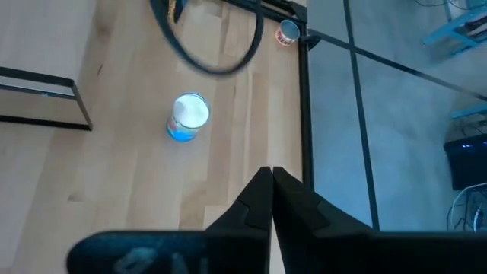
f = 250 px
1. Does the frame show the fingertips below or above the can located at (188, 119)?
Below.
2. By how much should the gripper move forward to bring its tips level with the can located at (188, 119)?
0.322m.
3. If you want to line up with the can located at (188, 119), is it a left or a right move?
Left.
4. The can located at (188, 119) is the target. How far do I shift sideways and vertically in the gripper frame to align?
Left 0.110m, down 0.073m.
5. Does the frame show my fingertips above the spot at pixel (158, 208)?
Yes.
